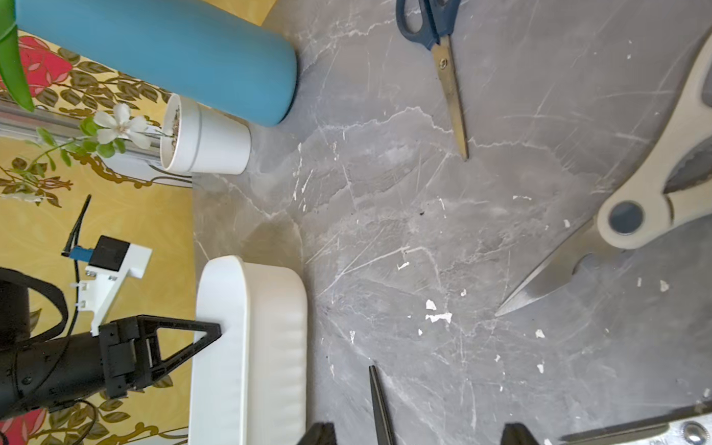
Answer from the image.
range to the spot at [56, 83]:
24.8 inches
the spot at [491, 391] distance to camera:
7.8 inches
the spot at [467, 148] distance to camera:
9.2 inches
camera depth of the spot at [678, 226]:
5.4 inches
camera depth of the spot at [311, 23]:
16.6 inches
